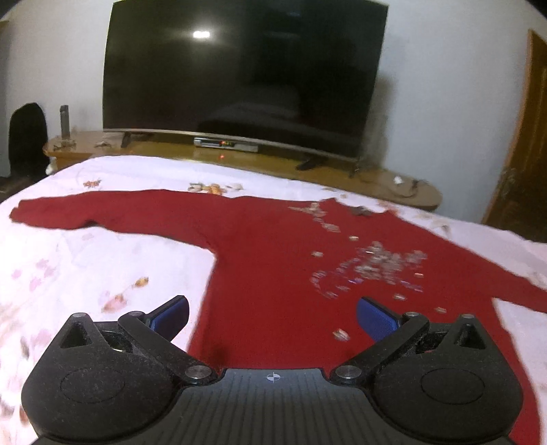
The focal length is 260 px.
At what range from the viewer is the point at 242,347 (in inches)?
7.81

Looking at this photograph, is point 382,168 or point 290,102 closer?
point 290,102

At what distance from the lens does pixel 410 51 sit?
0.839 meters

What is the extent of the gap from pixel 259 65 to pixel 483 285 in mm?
932

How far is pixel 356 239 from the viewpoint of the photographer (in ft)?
1.268

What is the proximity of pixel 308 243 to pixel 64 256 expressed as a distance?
329 millimetres

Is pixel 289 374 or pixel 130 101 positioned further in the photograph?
pixel 130 101

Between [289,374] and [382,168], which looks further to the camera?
[382,168]

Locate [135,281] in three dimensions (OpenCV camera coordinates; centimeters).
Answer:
(-14.6, 4.8, 24.0)

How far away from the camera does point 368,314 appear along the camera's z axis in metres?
0.128

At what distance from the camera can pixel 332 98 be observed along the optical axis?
2.687ft

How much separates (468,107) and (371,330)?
4.650 feet

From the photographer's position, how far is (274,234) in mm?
362

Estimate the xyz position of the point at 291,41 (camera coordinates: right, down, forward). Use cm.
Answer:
(6.3, -68.4, 71.9)

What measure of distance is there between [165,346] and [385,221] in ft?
1.484

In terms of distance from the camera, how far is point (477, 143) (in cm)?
98.8

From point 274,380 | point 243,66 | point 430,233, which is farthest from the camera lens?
point 243,66

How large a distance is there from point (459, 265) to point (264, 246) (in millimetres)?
347

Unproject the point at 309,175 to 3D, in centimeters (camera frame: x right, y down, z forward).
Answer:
(12.2, -20.6, 86.9)

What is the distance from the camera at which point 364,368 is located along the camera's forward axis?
0.062 metres

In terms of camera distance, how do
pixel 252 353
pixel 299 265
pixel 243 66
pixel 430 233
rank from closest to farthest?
pixel 252 353, pixel 299 265, pixel 430 233, pixel 243 66

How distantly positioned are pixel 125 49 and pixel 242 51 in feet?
1.784

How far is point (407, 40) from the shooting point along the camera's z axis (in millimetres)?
811
